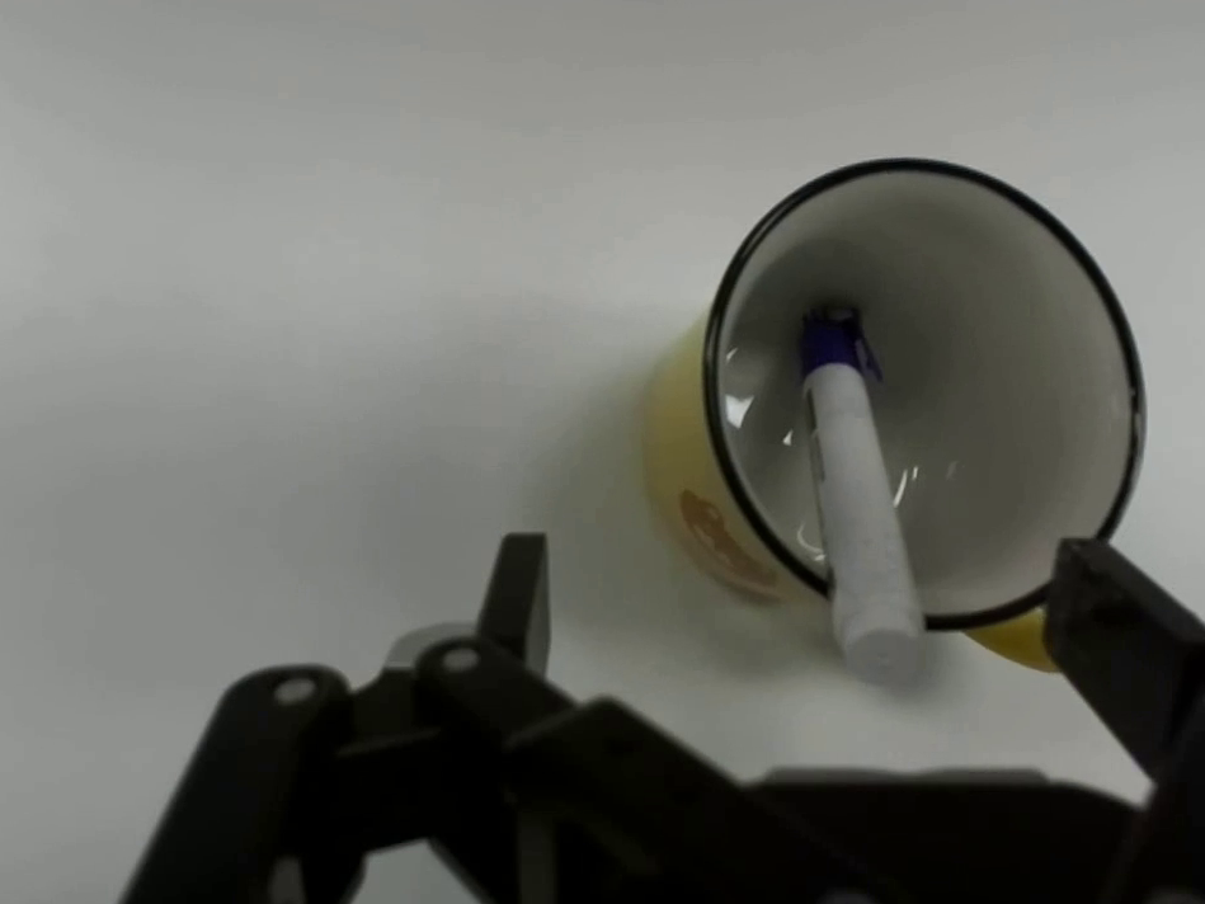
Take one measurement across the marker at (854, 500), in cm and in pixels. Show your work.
Actual size ≈ 1.3 cm
Edges: (819, 505), (891, 496)
Apparent size = √((891 - 819)² + (505 - 496)²) = 73 px
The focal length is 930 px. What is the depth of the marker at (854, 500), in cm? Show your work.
Depth = focal length · actual size / apparent size = 930 · 1.3 / 73 = 16.6 cm
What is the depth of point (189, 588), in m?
0.231
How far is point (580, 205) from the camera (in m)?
0.263
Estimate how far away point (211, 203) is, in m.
0.244
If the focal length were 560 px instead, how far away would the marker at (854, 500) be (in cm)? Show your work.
Depth = focal length · actual size / apparent size = 560 · 1.3 / 73 = 10.0 cm
